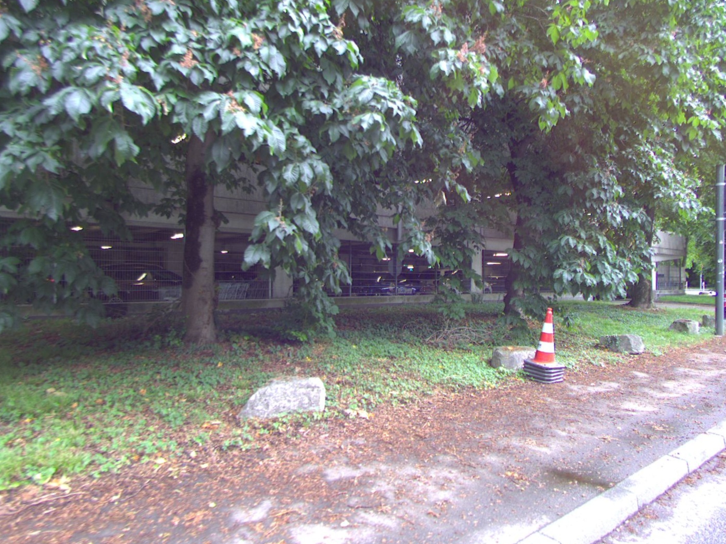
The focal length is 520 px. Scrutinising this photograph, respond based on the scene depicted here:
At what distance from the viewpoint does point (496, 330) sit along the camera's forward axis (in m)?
9.11

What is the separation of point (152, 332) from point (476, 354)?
16.1 ft

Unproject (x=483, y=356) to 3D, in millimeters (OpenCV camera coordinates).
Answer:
(1854, 1260, 7985)

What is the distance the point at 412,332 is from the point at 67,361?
6102mm

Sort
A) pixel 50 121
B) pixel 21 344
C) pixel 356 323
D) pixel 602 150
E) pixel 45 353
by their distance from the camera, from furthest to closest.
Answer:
pixel 356 323 > pixel 602 150 > pixel 21 344 > pixel 45 353 > pixel 50 121

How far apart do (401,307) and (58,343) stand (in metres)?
9.45

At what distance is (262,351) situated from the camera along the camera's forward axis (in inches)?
271

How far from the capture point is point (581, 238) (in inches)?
332

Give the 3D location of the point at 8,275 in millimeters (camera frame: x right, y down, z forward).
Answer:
(-3441, 33, 4947)

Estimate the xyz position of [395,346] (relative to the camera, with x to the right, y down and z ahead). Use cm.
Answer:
(50, 111, 797)

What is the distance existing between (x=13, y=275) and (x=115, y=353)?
5.10 feet

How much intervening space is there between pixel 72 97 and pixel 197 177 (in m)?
4.24

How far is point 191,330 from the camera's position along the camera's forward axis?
6.84m

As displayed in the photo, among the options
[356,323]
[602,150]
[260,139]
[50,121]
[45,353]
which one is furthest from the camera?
[356,323]

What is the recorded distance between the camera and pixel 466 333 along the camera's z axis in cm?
952

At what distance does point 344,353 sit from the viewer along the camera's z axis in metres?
7.21

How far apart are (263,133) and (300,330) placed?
4.85 meters

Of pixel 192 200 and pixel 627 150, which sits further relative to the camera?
pixel 627 150

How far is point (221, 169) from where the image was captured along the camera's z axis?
3.18 meters

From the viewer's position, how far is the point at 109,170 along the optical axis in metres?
4.28

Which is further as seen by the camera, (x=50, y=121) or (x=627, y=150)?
(x=627, y=150)

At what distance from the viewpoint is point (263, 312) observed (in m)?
12.0

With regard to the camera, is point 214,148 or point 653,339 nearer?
point 214,148
